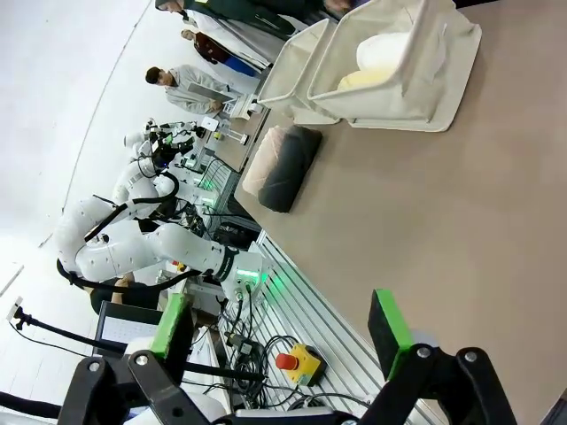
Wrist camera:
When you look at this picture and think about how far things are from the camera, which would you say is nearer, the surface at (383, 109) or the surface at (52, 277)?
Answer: surface at (383, 109)
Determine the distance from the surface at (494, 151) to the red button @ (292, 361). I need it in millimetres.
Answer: 573
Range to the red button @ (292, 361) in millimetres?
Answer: 665
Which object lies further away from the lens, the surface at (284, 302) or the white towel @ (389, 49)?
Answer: surface at (284, 302)
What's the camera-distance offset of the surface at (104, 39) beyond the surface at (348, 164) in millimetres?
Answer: 3426
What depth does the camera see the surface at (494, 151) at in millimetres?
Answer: 337
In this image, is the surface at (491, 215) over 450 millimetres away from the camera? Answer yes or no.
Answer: No.
